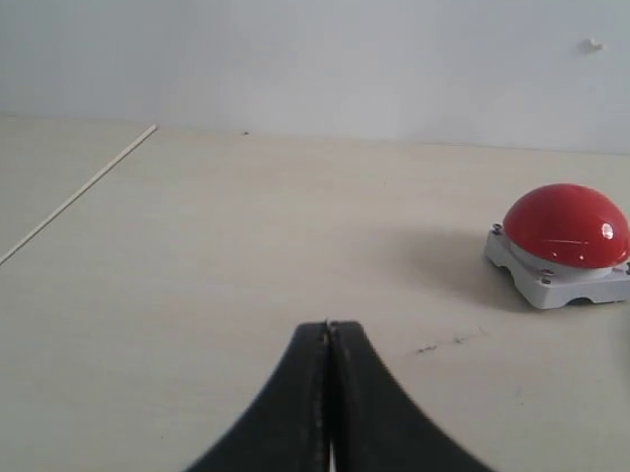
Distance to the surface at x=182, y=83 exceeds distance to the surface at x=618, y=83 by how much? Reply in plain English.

In this image, the surface at x=182, y=83 is behind the surface at x=618, y=83 by roughly 10 cm.

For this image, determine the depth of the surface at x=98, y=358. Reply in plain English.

The distance between the lens and the surface at x=98, y=358 is 40 cm.

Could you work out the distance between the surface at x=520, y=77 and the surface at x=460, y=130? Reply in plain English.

The vector from the surface at x=520, y=77 to the surface at x=460, y=130 has a length of 9 cm.

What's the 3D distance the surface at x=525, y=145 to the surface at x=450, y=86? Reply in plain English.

Going straight from the surface at x=525, y=145 to the surface at x=450, y=86 covers 12 cm.

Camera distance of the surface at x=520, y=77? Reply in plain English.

The camera is separated from the surface at x=520, y=77 by 64 cm.

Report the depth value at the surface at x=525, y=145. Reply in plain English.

The distance between the lens and the surface at x=525, y=145 is 69 cm.

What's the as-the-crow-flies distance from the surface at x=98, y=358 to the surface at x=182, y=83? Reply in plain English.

As the crow flies, the surface at x=98, y=358 to the surface at x=182, y=83 is 43 cm.

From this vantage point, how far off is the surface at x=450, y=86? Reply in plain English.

The depth at the surface at x=450, y=86 is 66 cm.

